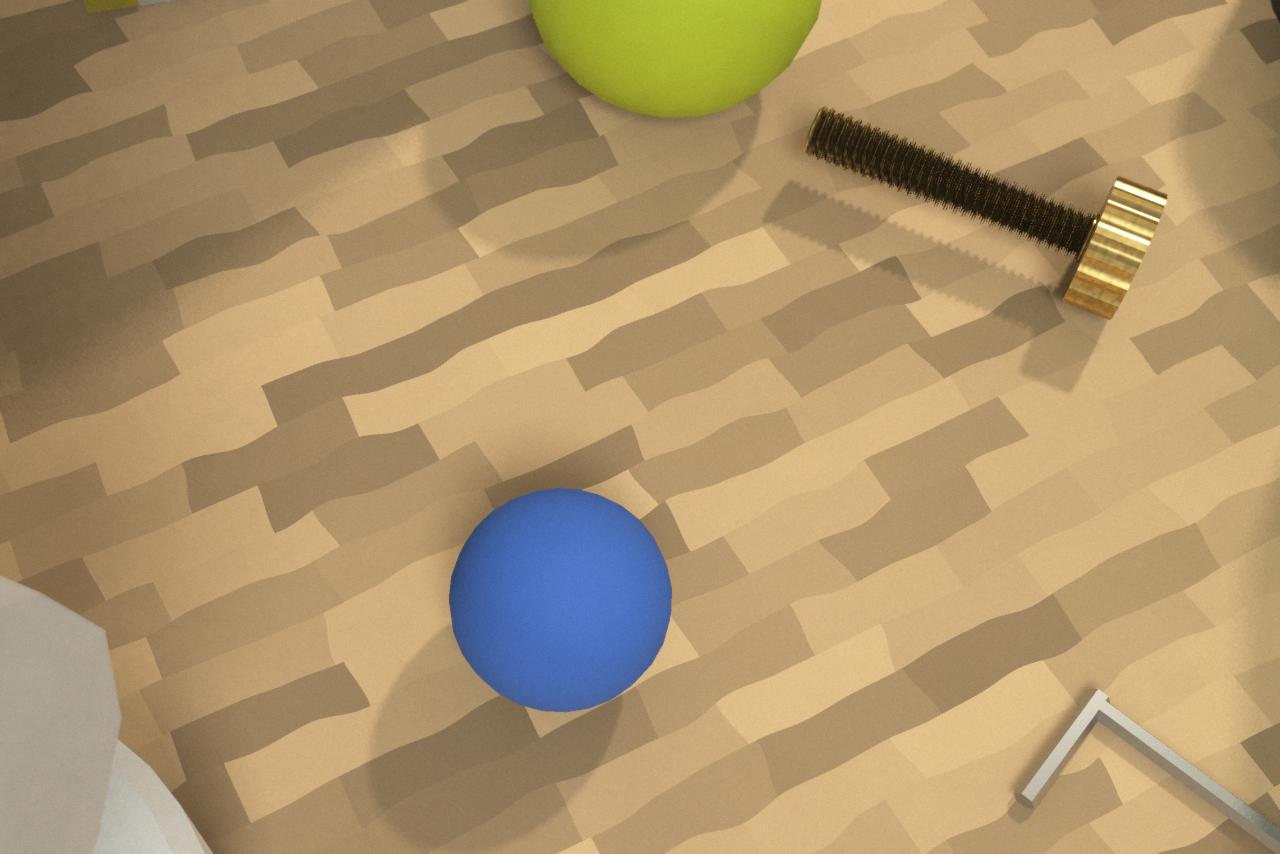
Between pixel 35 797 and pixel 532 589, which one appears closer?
pixel 35 797

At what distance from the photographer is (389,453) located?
318 millimetres

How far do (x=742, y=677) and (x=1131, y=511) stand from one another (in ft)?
0.292

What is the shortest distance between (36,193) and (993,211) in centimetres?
20.9

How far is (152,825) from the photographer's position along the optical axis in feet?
0.795

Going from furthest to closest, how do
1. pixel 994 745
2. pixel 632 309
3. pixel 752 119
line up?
pixel 752 119
pixel 632 309
pixel 994 745

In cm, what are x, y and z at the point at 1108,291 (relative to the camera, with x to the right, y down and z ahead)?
(9.7, -2.8, 32.7)

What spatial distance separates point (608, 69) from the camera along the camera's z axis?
334mm

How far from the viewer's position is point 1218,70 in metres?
0.383

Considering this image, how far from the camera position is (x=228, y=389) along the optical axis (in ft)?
1.060

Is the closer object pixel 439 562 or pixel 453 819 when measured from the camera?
pixel 453 819

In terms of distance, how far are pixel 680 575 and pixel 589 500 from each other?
1.57 inches

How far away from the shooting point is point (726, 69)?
332 millimetres

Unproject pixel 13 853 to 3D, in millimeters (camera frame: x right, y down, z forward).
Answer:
(-64, 43, 159)

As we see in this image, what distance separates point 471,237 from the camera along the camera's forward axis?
1.135 ft

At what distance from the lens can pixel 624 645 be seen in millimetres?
267

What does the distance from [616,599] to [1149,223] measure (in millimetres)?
141
